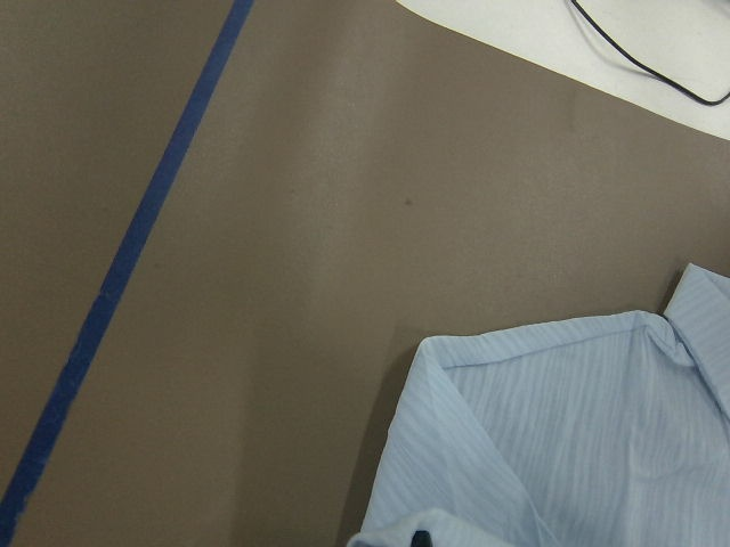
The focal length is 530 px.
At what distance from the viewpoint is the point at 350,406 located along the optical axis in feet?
0.816

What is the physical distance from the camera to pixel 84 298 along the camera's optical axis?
0.780 feet

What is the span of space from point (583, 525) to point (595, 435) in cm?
4.3

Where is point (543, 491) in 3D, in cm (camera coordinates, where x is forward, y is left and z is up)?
(25.6, -8.6, -10.4)

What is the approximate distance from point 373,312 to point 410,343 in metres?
0.024

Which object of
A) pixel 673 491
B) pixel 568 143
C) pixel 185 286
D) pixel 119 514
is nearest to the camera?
pixel 119 514

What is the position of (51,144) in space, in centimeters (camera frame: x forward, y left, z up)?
(25.3, 15.0, 6.3)

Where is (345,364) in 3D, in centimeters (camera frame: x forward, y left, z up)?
(25.4, 1.0, -4.2)

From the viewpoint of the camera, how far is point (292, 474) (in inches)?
9.28

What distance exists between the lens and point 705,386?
0.289m

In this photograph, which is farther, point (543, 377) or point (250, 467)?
point (543, 377)

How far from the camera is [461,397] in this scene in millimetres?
259

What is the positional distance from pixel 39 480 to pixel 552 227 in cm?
27.5

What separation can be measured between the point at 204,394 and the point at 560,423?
0.174 metres

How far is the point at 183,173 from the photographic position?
0.860ft

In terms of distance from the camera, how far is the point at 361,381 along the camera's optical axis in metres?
0.253

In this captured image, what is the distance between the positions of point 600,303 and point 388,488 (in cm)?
15.2

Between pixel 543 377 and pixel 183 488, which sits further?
pixel 543 377

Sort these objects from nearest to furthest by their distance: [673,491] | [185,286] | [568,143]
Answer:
1. [185,286]
2. [673,491]
3. [568,143]

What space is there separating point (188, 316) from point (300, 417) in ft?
0.228

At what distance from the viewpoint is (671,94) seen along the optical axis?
47.8cm

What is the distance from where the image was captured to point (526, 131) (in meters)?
0.310

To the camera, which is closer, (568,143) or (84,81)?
(84,81)
